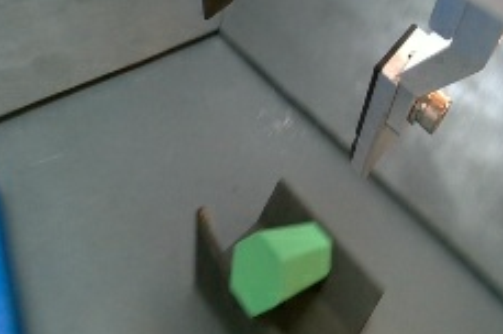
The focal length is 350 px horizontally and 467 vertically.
<question>How broad is the green hexagon?</question>
<answer>approximately 1.8 in</answer>
<question>What is the distance between the camera and the green hexagon?</question>
<answer>approximately 8.6 in</answer>
